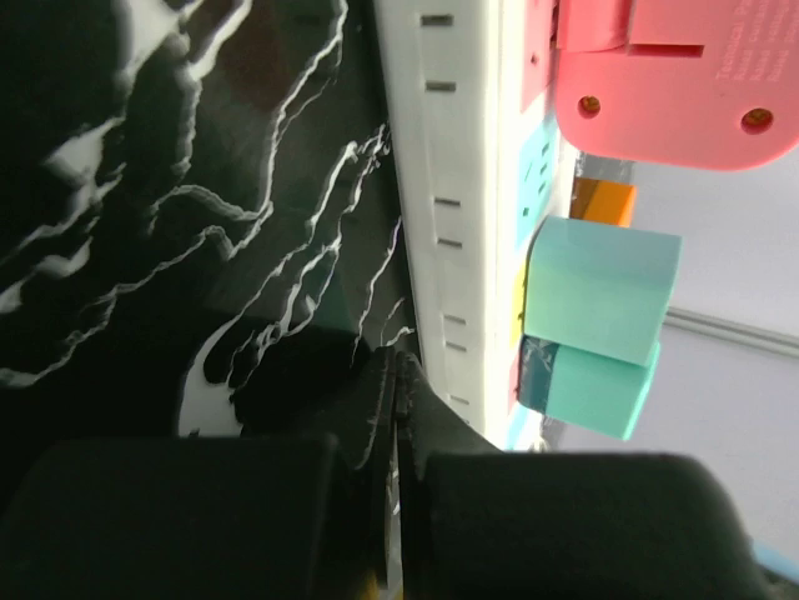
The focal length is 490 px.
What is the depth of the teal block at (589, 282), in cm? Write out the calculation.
Real span ≈ 4.1 cm
Edge pixels: (530, 267), (668, 303)
Span in the image = √((668 - 530)² + (303 - 267)²) = 143 px
Depth = focal length × real span / span in the image = 490 × 4.1 / 143 = 14.0 cm
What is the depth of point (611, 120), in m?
0.121
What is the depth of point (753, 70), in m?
0.100
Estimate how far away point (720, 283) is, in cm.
79.1
